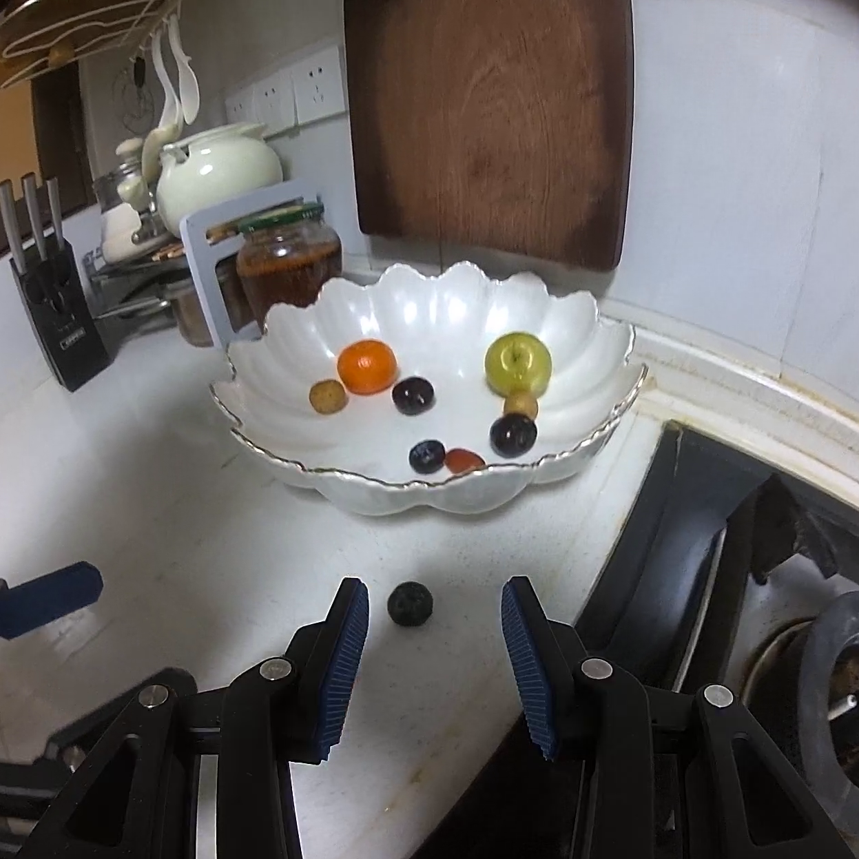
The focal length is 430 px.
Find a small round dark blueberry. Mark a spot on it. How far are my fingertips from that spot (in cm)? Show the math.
Where the fingertips would meet: at (438, 590), depth ≈ 12.9 cm
Small round dark blueberry: at (408, 603), depth ≈ 18.9 cm
Forward = object depth - fingertip depth = 18.9 - 12.9 = 6.0 cm
Right of the fingertips ≈ -1.3 cm
Down from the fingertips ≈ 2.4 cm
Total distance = √(forward² + right² + down²) = √(6.0² + (-1.3)² + 2.4²) = 6.6 cm
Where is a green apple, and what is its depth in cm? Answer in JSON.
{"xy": [519, 363], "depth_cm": 27.6}
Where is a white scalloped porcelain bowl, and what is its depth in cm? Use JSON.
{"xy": [594, 330], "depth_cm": 29.2}
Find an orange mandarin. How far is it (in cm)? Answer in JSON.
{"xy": [367, 366], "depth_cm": 30.4}
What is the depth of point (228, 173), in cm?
32.9
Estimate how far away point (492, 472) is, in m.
0.16
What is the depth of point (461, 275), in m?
0.36
